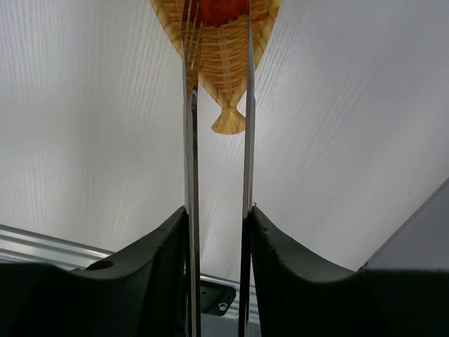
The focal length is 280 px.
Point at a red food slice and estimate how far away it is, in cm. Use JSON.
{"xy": [219, 12], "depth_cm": 19.8}
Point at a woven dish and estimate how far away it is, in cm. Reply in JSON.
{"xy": [222, 75], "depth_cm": 22.0}
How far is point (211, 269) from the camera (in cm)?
41.2
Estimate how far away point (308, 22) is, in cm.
22.9
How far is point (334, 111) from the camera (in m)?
0.272
